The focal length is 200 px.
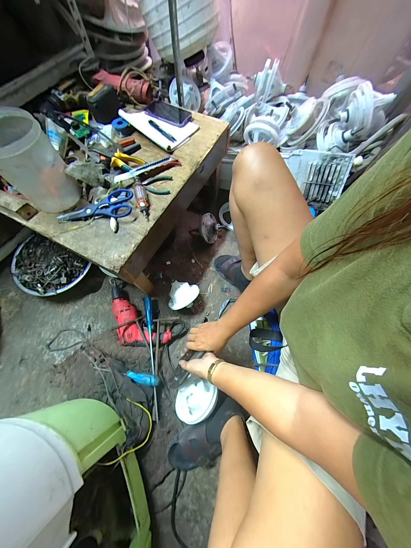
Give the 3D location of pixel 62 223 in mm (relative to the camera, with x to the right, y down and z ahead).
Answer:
(-378, -133, 514)

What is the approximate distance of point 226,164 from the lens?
884 mm

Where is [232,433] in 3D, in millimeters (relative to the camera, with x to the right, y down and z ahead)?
(65, 391, 477)

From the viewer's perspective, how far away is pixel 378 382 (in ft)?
0.553

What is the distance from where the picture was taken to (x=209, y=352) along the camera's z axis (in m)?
0.520

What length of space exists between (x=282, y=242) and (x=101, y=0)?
3.455 ft

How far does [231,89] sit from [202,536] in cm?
153.4

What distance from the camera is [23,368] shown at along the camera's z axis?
2.185 feet

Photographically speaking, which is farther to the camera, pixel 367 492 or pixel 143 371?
pixel 143 371

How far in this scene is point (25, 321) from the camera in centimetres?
73.1

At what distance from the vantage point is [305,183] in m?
0.716

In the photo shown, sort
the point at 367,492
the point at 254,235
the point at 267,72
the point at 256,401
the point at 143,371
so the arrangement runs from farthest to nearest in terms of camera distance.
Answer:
the point at 267,72 > the point at 143,371 > the point at 254,235 > the point at 256,401 > the point at 367,492

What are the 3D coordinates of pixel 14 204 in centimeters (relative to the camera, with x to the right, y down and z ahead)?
(-48.0, -17.5, 49.1)

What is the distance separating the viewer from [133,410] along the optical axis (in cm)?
57.1

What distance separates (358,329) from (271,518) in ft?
0.914

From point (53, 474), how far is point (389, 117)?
56.15 inches

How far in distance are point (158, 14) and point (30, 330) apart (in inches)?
47.06

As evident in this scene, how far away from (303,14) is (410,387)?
62.94 inches

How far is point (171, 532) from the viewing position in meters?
0.524

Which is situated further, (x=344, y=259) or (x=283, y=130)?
(x=283, y=130)

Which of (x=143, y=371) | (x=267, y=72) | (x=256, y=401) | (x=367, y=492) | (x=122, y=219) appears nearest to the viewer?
(x=367, y=492)

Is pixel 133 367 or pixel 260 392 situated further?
pixel 133 367

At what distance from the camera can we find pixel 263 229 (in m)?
0.451
